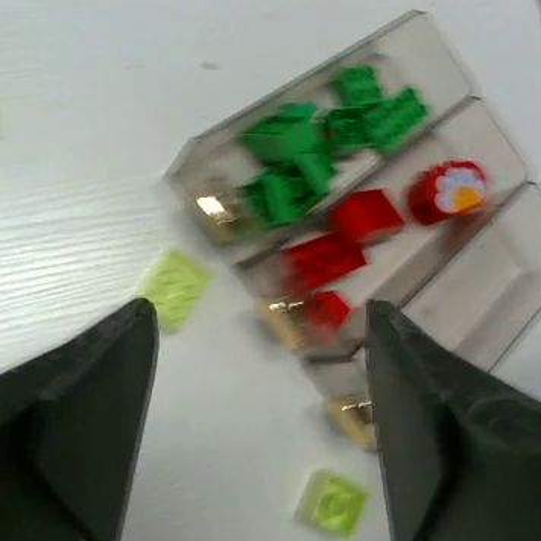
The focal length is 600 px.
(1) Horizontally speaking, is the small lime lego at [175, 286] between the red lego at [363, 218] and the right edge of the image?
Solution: no
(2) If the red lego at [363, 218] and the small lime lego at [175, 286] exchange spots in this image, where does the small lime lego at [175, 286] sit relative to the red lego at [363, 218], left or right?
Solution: right
